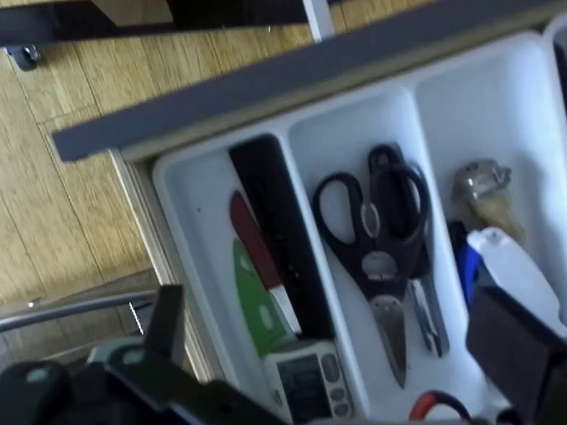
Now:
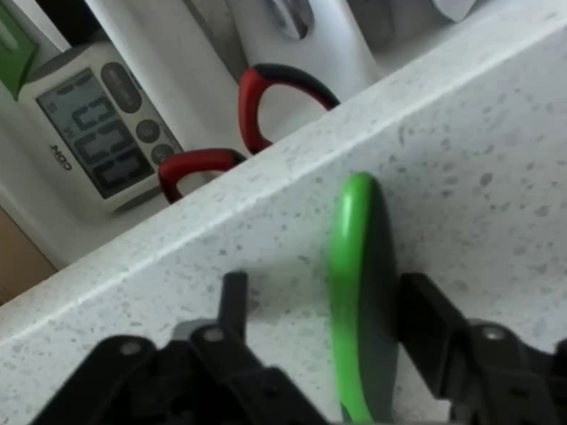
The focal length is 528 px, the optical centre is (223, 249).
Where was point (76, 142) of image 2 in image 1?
[290, 391]
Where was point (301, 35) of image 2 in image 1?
[439, 355]
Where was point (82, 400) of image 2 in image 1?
on the gripper
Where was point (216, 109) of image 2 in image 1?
[379, 388]
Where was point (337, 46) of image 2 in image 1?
[464, 375]
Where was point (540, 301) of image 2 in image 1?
out of view
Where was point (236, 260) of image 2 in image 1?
out of view
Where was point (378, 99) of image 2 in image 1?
out of view
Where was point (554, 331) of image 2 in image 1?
out of view
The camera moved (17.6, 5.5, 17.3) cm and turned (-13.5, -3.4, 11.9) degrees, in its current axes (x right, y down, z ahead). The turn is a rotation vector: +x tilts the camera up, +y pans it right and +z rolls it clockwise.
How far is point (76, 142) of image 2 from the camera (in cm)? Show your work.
In image 1: (290, 391)
Lens distortion: small
Corrected for the turn = (290, 391) rotated by (13.5, 3.4, -11.9) degrees = (334, 245)
Parallax in x = 334 − 76 = 258 px
Pixels from centre = 334 − 223 = 111 px
Depth = (focal length × move right − pixels from centre × move ahead) ÷ parallax = (528 × 17.6 − 111 × 17.3) ÷ 258 = (9292.8 − 1920.3) ÷ 258 = 7372.5 ÷ 258 = 28.6 cm
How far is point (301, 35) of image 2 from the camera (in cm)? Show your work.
In image 1: (439, 355)
Lens distortion: small
Corrected for the turn = (439, 355) rotated by (13.5, 3.4, -11.9) degrees = (479, 180)
Parallax in x = 479 − 301 = 178 px
Pixels from centre = 479 − 223 = 256 px
Depth = (focal length × move right − pixels from centre × move ahead) ÷ parallax = (528 × 17.6 − 256 × 17.3) ÷ 178 = (9292.8 − 4428.8) ÷ 178 = 4864 ÷ 178 = 27.3 cm
